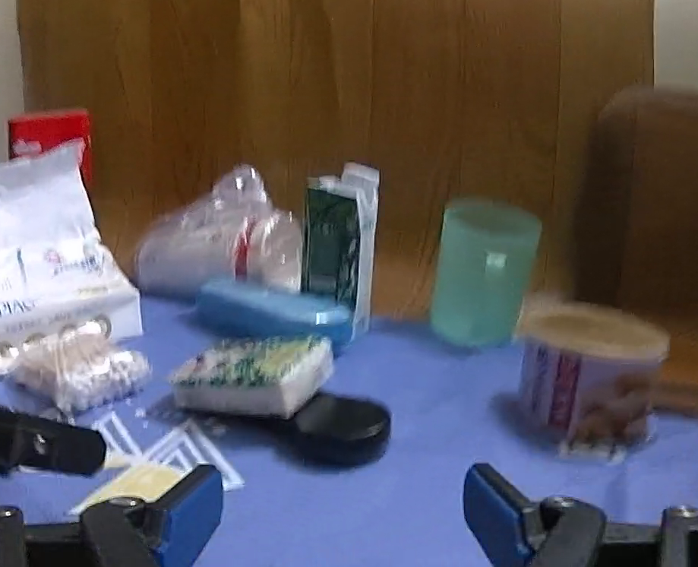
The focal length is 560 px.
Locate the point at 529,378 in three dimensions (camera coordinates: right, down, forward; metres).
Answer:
(0.099, 0.050, 0.297)

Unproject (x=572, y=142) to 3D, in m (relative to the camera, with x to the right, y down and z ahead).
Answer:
(0.203, -0.132, 0.481)

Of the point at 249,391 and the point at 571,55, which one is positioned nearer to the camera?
the point at 249,391

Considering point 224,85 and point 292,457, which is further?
point 224,85

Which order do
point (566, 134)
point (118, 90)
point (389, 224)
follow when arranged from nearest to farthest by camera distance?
1. point (566, 134)
2. point (389, 224)
3. point (118, 90)

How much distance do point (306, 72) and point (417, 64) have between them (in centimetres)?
11.4

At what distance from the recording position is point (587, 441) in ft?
0.888

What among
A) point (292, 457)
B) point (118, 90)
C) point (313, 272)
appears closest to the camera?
point (292, 457)

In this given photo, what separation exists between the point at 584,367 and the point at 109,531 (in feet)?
0.810

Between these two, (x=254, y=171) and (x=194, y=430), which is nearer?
(x=194, y=430)

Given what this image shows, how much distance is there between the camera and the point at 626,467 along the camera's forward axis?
24.4 centimetres

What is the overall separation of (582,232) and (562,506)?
1.441 feet

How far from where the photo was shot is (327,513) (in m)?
0.216

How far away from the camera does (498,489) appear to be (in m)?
0.110

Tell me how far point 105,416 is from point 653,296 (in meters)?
0.433

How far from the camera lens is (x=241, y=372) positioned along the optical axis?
0.911 feet

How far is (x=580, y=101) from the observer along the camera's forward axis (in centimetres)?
46.8

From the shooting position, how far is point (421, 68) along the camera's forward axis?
51.1cm

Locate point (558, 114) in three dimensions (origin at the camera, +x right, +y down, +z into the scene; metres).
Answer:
(0.190, -0.157, 0.478)

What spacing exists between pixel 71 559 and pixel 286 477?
6.67 inches

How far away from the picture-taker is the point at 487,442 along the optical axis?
0.274m

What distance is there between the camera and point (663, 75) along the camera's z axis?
1.429ft

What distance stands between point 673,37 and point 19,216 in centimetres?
56.4
